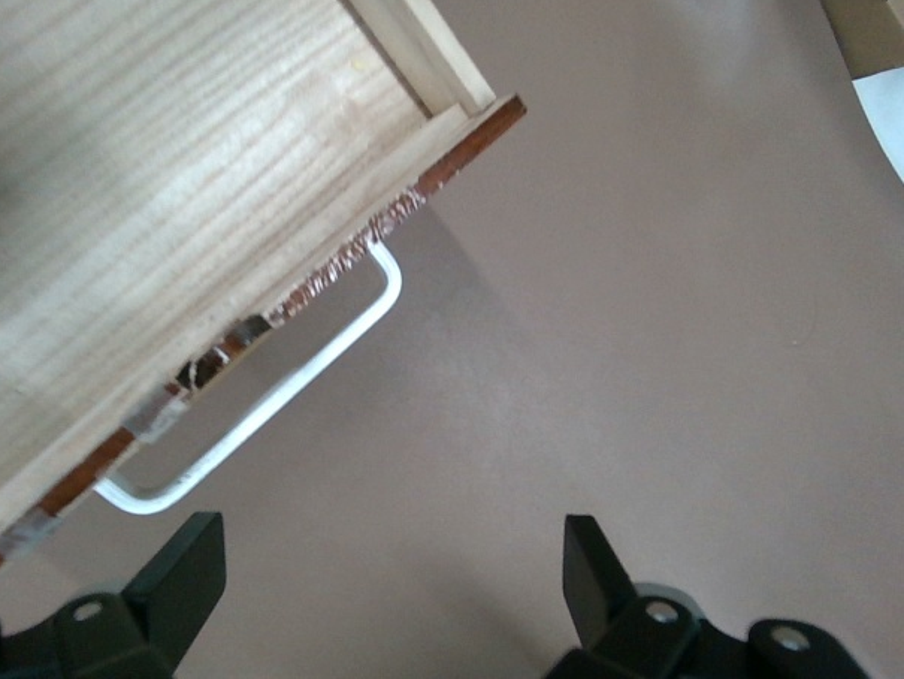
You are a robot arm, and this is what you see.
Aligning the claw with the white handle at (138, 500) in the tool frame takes 12.0 centimetres to the left and 2.3 centimetres down.
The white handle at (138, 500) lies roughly 15.1 centimetres from the fingertips.
